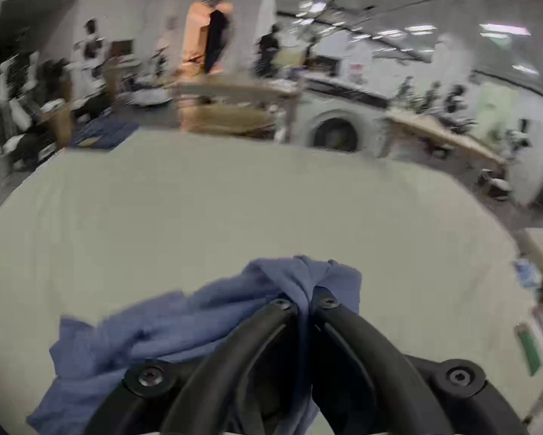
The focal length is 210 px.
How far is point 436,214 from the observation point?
606 millimetres

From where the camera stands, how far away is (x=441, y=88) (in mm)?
3927

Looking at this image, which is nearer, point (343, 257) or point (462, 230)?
point (343, 257)

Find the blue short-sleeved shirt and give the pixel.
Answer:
[183, 321]

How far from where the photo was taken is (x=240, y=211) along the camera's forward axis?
1.631 feet

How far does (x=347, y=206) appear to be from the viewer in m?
0.572

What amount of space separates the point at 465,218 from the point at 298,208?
2.341 ft

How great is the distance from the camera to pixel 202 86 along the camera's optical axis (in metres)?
1.067

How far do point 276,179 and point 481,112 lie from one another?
5492 mm

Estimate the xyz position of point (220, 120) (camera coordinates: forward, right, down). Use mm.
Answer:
(1431, -389, -694)

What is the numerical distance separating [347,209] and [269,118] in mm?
1274

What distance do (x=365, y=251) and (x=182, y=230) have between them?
1.301ft

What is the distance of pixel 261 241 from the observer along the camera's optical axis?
43.7 centimetres

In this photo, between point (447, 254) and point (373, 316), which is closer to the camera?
point (373, 316)

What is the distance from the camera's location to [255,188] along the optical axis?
58.0 cm

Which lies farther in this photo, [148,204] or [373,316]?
[148,204]

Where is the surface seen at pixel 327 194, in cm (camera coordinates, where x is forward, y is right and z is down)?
(60.5, 16.2, -6.7)

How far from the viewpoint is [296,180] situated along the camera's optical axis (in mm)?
642
